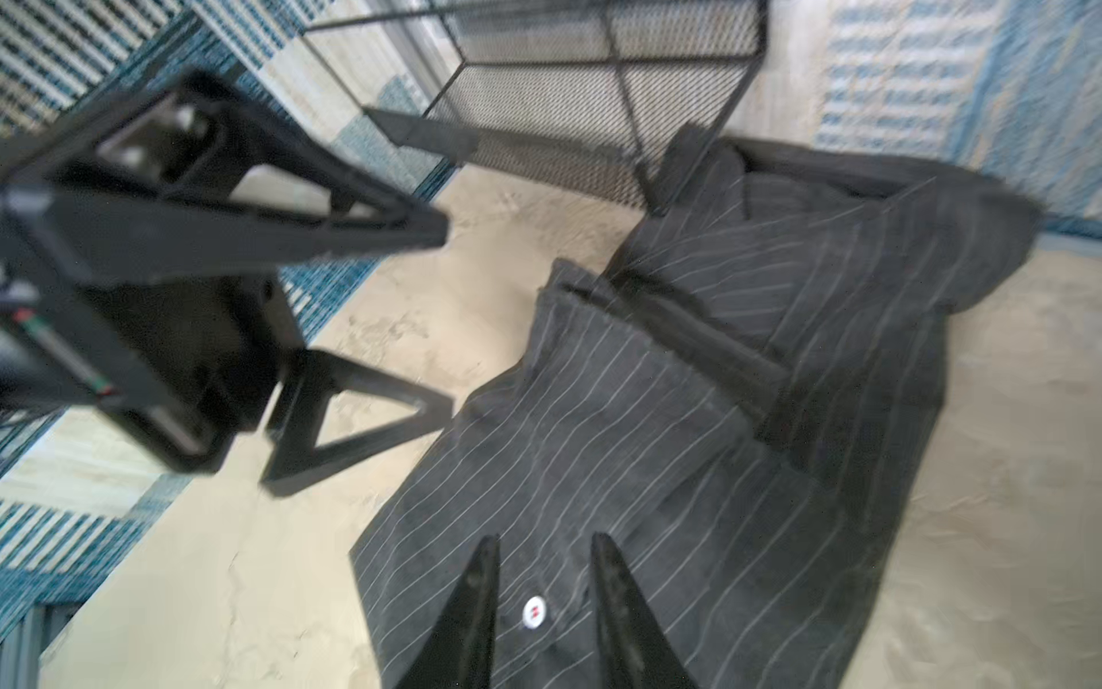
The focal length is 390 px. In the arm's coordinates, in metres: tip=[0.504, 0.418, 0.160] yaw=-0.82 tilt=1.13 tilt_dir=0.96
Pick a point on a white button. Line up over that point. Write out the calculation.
White button: pixel (534, 615)
Going straight down, the gripper lands at: (650, 597)
Offset right in the image ≈ -0.051 m
Offset up in the image ≈ -0.007 m
Image right, in the arm's axes = (cos(yaw), sin(yaw)) = (cos(-0.82), sin(-0.82)) = (0.682, -0.731)
Image up, in the arm's axes = (-sin(yaw), cos(yaw)) = (0.731, 0.682)
Move = offset right × image right + offset up × image up = -0.051 × (0.682, -0.731) + (-0.007) × (0.731, 0.682) = (-0.040, 0.033) m
New position = tip + move = (0.504, 0.418) + (-0.040, 0.033) = (0.464, 0.451) m
Distance to move = √((-0.040)² + 0.033²) = 0.052 m
Lined up already (within 0.02 m)? 0.052 ≥ 0.02, so no
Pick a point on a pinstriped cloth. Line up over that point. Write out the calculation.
Pinstriped cloth: pixel (709, 417)
Going straight down, the gripper lands at: (650, 597)
Offset right in the image ≈ 0.047 m
Offset up in the image ≈ 0.060 m
Image right, in the arm's axes = (cos(yaw), sin(yaw)) = (cos(-0.82), sin(-0.82)) = (0.682, -0.731)
Image up, in the arm's axes = (-sin(yaw), cos(yaw)) = (0.731, 0.682)
Move = offset right × image right + offset up × image up = 0.047 × (0.682, -0.731) + 0.060 × (0.731, 0.682) = (0.076, 0.007) m
New position = tip + move = (0.504, 0.418) + (0.076, 0.007) = (0.580, 0.425) m
Distance to move = √(0.076² + 0.007²) = 0.076 m
Lined up already (within 0.02 m)? 0.076 ≥ 0.02, so no
